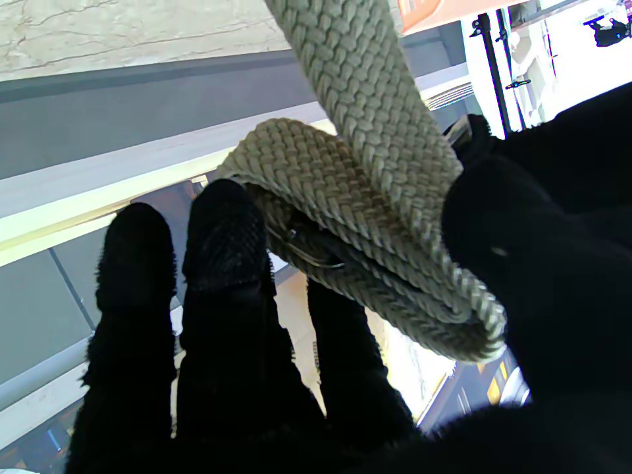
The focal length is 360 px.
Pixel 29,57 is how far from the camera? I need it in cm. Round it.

27

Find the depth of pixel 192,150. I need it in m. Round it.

0.41

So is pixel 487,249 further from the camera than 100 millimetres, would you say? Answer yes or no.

No

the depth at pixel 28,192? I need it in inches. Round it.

12

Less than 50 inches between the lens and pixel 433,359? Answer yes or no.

Yes

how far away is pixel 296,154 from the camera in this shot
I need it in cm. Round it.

10

